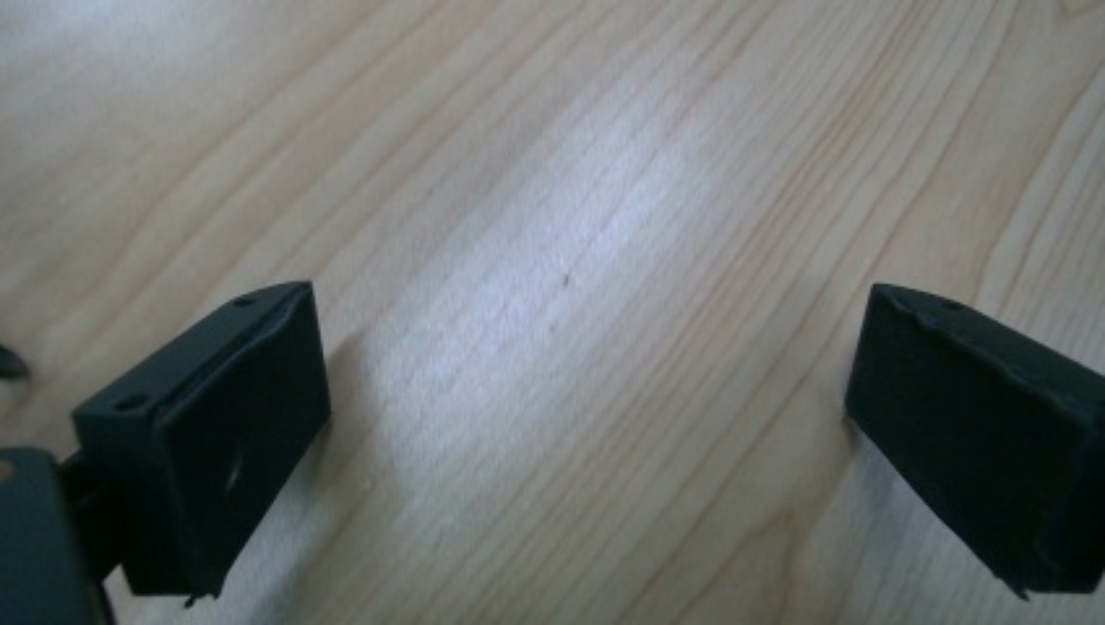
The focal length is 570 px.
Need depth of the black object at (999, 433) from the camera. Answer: It's about 2.7 in away.
